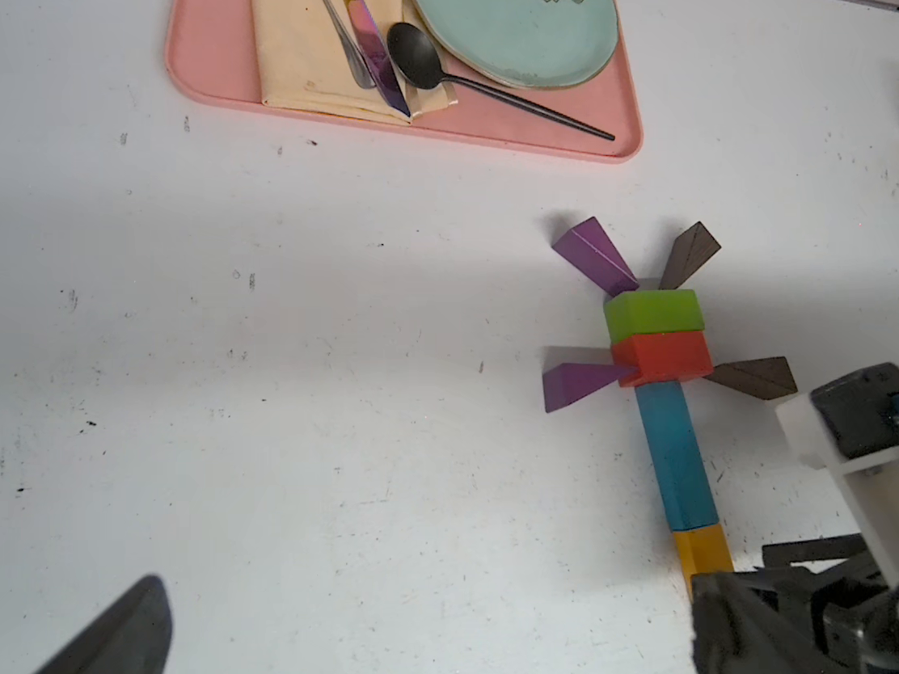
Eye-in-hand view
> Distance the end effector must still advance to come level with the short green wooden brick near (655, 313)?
27.7 cm
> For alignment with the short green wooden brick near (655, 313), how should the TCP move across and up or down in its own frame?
right by 15.9 cm; down by 10.1 cm
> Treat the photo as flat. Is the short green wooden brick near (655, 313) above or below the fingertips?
above
